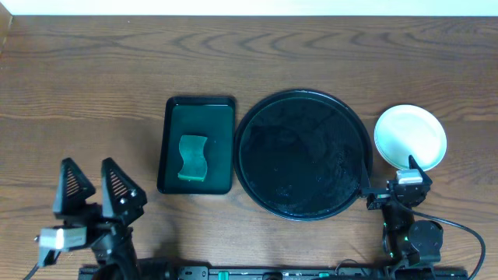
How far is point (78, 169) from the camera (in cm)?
53.2
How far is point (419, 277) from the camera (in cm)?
63.3
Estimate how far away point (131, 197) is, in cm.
50.8
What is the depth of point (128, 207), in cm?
48.9
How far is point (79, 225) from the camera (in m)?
0.500
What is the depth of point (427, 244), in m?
0.586
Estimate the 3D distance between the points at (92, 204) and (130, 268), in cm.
11.9
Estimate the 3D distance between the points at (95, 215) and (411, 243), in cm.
50.1
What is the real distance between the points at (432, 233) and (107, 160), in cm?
52.6
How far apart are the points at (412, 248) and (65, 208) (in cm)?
55.4
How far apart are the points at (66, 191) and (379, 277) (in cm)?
58.6
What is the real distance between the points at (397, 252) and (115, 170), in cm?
51.9
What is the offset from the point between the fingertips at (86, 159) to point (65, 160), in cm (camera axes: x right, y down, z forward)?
-3.6, 0.3, 1.2
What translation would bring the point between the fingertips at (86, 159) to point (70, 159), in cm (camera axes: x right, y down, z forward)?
-3.3, 0.1, 1.9
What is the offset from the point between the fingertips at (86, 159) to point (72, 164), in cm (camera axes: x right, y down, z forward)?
-3.1, 0.9, 2.3
